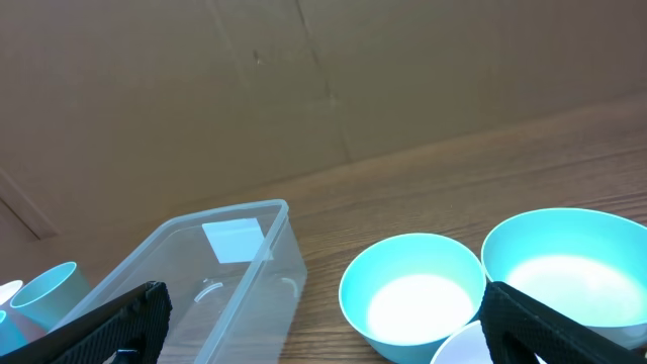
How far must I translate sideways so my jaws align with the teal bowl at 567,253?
I'd say 8.7 inches right.

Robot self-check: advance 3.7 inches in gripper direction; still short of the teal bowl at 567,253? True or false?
True

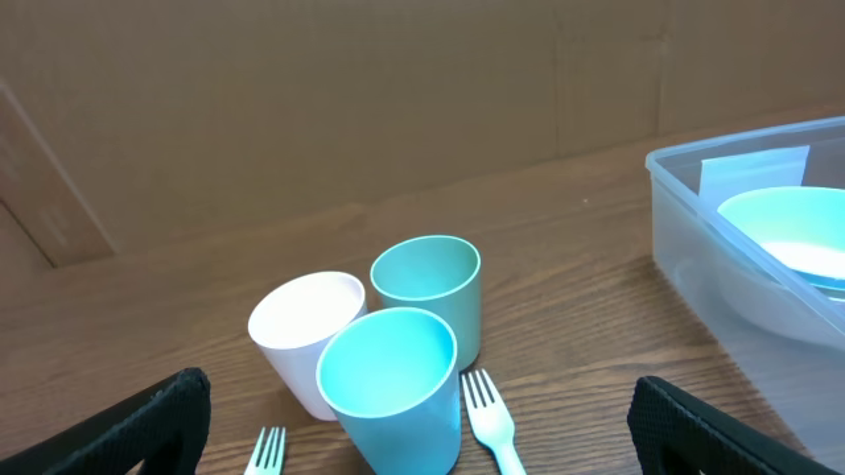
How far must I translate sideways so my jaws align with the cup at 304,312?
I'd say 3.3 inches left.

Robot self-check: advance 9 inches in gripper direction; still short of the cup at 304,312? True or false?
False

